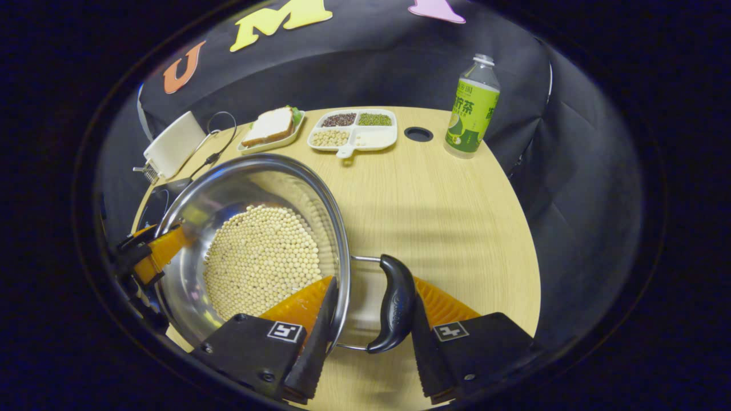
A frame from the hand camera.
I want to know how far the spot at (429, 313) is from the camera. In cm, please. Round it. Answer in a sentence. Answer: Seen from the camera, the spot at (429, 313) lies at a depth of 8 cm.
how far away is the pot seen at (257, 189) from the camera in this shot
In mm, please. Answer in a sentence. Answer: The pot seen at (257, 189) has a depth from the camera of 205 mm.
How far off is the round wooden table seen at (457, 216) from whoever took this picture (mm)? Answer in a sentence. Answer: From where the picture was taken, the round wooden table seen at (457, 216) is about 210 mm away.
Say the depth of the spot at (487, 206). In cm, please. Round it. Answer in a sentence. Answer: The camera sees the spot at (487, 206) at a depth of 21 cm.
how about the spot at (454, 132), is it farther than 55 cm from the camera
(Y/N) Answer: N
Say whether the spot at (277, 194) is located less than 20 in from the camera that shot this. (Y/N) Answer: Y
